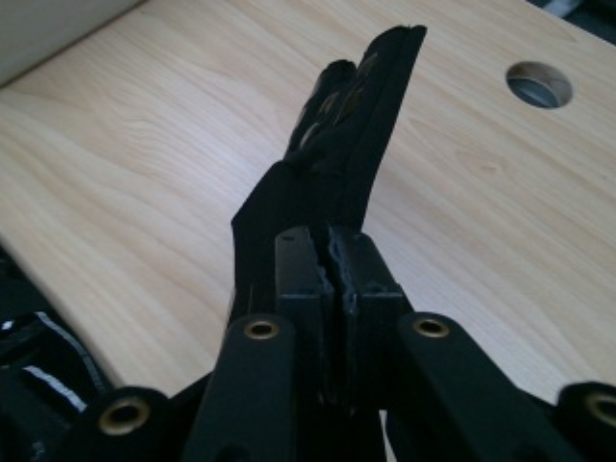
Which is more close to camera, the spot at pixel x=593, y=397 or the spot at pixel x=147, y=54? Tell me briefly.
The spot at pixel x=593, y=397 is the nearer one.

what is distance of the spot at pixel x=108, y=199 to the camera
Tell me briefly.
It's 24.8 centimetres away.

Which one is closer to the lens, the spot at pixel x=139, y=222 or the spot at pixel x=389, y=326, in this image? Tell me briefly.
The spot at pixel x=389, y=326.

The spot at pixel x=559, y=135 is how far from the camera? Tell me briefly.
It's 30.3 centimetres away.

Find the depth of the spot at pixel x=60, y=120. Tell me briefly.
It's 27.2 centimetres away.

